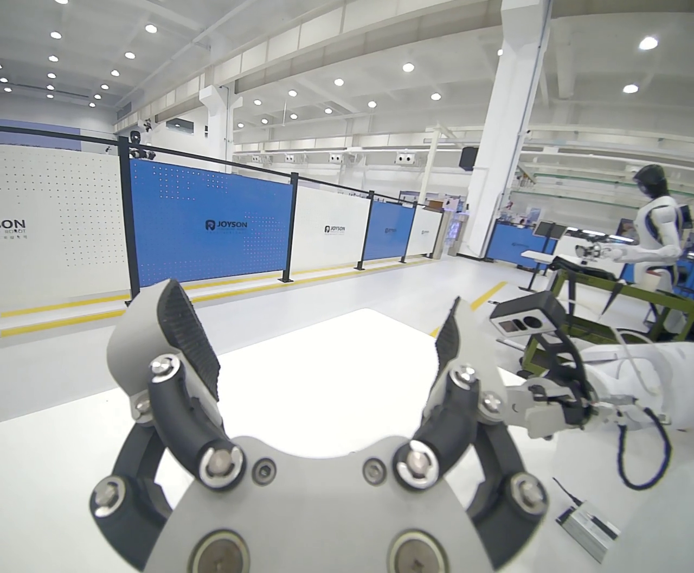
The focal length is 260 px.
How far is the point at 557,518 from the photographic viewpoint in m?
0.87

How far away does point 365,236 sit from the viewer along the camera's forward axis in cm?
377.4

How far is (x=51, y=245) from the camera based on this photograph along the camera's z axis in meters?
1.45

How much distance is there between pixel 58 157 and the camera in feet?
4.38

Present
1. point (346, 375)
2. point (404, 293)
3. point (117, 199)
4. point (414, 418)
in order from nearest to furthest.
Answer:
point (414, 418), point (346, 375), point (117, 199), point (404, 293)

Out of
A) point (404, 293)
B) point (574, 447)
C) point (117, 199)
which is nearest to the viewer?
point (574, 447)

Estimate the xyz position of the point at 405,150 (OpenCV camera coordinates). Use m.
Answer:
(1.941, -3.524, 6.440)

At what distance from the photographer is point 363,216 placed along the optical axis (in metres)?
3.60

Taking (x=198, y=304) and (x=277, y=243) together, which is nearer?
(x=198, y=304)

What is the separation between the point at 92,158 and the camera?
1.46m

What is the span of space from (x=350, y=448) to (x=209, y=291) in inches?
84.94

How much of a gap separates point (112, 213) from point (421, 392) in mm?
2064

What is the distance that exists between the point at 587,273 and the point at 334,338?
1689 mm

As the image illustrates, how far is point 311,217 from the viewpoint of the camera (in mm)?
2927

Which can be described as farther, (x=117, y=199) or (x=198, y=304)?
(x=198, y=304)

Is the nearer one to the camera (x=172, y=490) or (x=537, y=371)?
(x=172, y=490)

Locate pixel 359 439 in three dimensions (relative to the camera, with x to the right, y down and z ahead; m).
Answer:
(0.051, 0.246, 0.421)

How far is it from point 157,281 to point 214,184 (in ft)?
2.90

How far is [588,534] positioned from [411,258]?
4610mm

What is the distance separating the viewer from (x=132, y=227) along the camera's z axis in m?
1.73

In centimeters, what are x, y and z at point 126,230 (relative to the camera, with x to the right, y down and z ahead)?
(-137.7, -40.0, 170.7)

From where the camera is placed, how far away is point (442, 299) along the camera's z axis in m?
3.17

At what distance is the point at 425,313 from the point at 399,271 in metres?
1.43
